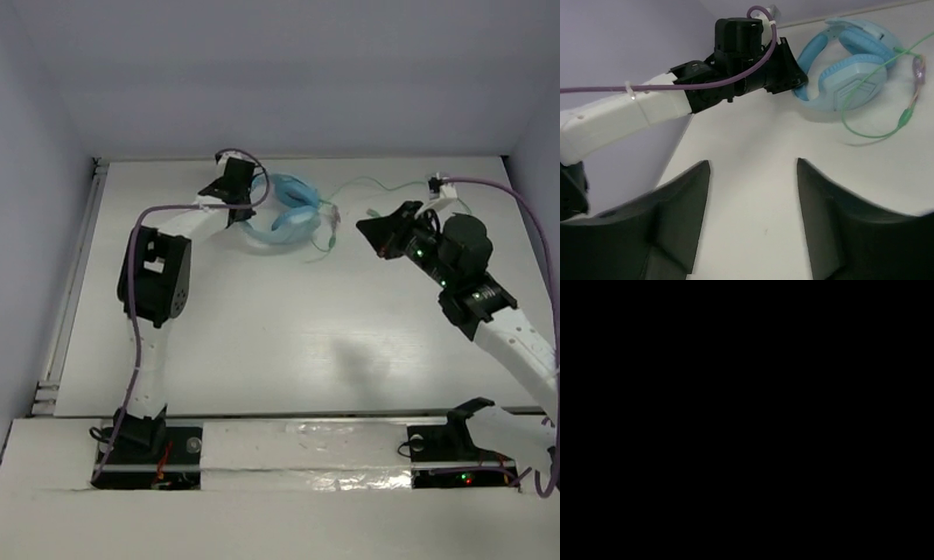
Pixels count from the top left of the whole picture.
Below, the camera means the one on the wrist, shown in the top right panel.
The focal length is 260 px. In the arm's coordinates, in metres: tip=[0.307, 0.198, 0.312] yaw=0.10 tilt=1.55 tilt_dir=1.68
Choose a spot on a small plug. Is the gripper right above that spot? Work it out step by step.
Small plug: at (907, 114)
Spot straight below the gripper: (883, 255)
Error right in the picture ≈ 0.095 m
Error up in the picture ≈ 0.187 m
Picture right, in the arm's axes = (cos(yaw), sin(yaw)) = (cos(0.10), sin(0.10)) = (0.995, 0.100)
Picture up, in the arm's axes = (-sin(yaw), cos(yaw)) = (-0.100, 0.995)
Move = error right × picture right + error up × picture up = 0.095 × (0.995, 0.100) + 0.187 × (-0.100, 0.995) = (0.076, 0.196) m
Target = tip + move = (0.307, 0.198) + (0.076, 0.196) = (0.383, 0.394) m
Distance to move = √(0.076² + 0.196²) = 0.210 m
Lined up (within 0.02 m)? 0.210 ≥ 0.02, so no
